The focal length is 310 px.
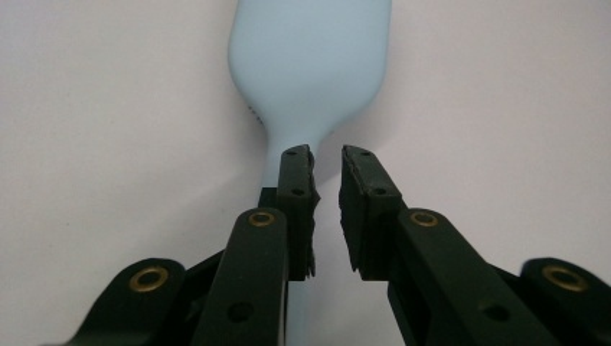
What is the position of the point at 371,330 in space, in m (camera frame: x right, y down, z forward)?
(0.028, 0.069, 0.135)

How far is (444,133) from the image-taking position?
0.171 meters

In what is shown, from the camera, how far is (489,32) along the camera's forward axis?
199mm

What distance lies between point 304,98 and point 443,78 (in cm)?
10.0

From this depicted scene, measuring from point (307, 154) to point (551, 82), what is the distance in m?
0.183

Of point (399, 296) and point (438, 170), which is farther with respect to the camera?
point (438, 170)

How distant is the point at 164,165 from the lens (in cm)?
14.9

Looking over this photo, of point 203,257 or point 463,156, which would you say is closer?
point 203,257

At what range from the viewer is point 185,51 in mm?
171

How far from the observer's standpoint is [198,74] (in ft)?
0.548

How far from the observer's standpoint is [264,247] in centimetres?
6.6

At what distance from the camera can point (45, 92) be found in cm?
15.5

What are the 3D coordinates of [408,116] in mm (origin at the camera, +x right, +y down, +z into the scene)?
(57, -32, 172)

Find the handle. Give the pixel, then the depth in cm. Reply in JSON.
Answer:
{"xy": [271, 162], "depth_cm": 11.8}

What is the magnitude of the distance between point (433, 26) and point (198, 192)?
172 millimetres

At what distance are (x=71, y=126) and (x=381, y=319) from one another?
172mm

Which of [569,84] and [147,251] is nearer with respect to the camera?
[147,251]

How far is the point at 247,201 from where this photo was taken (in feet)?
0.485
